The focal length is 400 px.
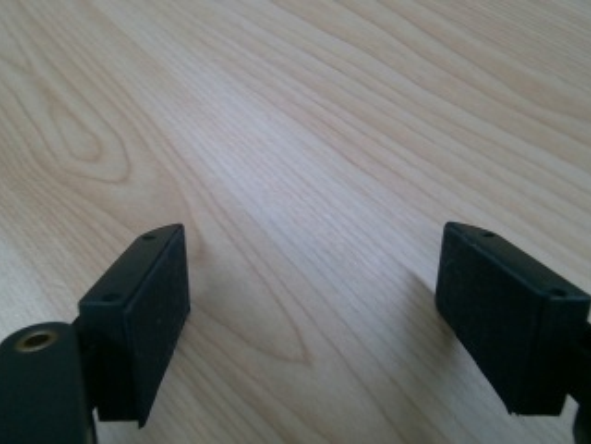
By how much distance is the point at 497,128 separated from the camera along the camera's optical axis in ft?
0.472

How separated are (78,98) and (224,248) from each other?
0.262ft

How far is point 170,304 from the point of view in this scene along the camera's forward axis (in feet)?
0.256

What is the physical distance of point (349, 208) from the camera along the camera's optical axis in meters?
0.125

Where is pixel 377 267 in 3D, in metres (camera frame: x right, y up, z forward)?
(0.023, -0.013, 0.116)

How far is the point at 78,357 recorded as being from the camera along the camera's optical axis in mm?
55

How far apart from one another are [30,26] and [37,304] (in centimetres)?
11.9

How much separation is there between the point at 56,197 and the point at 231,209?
0.054 meters

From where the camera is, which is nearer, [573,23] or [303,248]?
[303,248]

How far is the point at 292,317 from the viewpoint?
0.108 m

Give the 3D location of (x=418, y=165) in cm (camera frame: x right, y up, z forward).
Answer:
(4.0, 1.9, 13.4)

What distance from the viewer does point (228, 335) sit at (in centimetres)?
10.4

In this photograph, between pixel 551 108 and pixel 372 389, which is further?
pixel 551 108

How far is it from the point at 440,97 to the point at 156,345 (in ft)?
0.427

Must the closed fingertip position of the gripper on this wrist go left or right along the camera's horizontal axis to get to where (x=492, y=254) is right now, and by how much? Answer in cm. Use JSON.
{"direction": "right", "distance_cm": 3.2}

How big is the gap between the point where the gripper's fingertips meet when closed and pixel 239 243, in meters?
0.021

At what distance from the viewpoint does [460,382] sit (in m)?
0.103

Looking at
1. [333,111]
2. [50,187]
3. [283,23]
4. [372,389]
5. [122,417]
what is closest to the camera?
[122,417]

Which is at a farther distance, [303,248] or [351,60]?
[351,60]

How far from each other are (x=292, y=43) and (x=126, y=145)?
76 millimetres

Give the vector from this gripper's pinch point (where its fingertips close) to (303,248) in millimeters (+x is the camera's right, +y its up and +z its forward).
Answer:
(-2, -1, 5)

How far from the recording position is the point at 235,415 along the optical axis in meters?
0.095

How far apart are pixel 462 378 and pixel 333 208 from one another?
58 mm

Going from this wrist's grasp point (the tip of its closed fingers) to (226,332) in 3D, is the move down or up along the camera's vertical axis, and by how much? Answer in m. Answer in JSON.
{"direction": "down", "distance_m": 0.022}

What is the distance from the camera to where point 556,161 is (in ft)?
0.454

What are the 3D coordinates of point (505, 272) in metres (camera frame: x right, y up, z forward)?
(0.036, -0.009, 0.071)

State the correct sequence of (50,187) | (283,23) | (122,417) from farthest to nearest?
(283,23), (50,187), (122,417)
